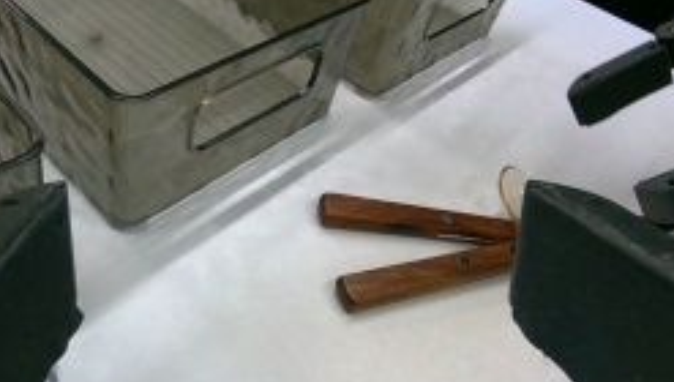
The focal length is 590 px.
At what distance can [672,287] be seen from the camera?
0.247 feet

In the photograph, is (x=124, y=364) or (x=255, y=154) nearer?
(x=124, y=364)

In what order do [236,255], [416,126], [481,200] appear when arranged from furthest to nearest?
1. [416,126]
2. [481,200]
3. [236,255]

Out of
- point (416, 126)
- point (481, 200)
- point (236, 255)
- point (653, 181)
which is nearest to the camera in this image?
point (653, 181)

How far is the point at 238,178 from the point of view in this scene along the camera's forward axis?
0.962 ft

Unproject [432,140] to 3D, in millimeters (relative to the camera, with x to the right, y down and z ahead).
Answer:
(54, -30, 355)

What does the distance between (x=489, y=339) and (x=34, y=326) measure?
223 mm

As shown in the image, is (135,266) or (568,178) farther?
(568,178)

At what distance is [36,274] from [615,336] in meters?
0.078

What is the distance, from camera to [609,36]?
19.80 inches

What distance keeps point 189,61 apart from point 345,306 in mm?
179

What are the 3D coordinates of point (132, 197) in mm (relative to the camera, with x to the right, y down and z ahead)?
(-86, 3, 241)

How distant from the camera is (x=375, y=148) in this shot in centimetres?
33.7

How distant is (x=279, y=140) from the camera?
0.314 metres

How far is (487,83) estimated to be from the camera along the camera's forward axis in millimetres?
414

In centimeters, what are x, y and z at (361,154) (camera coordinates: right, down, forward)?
(1.2, -2.0, 33.0)

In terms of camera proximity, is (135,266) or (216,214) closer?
(135,266)

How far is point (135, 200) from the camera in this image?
24.3 cm

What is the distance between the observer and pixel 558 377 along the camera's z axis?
264 mm

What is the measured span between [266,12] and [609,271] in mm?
294

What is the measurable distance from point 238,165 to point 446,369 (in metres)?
0.134

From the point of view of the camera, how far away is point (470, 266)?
0.281m
